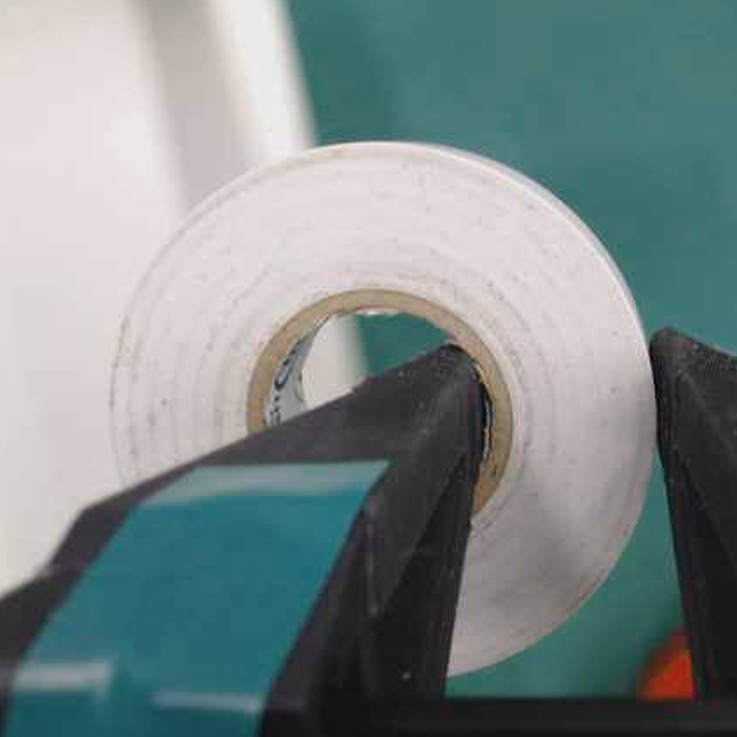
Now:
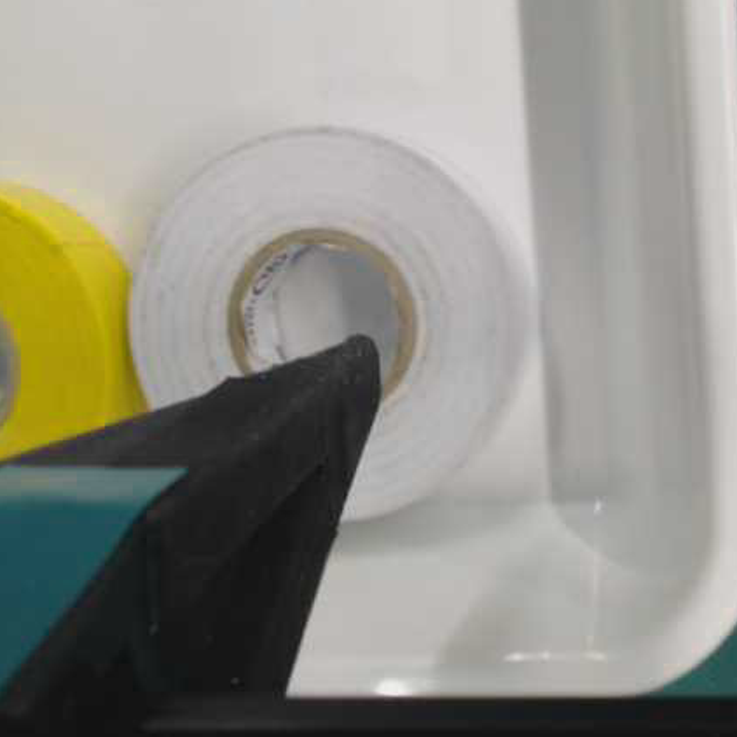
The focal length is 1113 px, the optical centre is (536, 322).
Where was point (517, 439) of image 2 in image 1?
out of view
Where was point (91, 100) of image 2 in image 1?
out of view
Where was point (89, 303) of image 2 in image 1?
out of view
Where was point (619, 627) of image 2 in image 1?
out of view
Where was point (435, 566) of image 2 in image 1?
out of view
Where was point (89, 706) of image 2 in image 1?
on the gripper
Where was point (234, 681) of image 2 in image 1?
on the gripper
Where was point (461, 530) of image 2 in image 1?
out of view
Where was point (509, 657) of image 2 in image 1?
out of view
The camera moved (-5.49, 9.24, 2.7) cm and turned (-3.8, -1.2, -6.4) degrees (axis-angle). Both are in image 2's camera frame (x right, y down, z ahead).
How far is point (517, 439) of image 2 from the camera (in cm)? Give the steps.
Same point in image 1: out of view, so can't triangulate
Depth by eye: about 23.0 cm
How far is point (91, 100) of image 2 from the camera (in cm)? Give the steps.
Same point in image 1: out of view, so can't triangulate
Depth by eye: about 23.5 cm
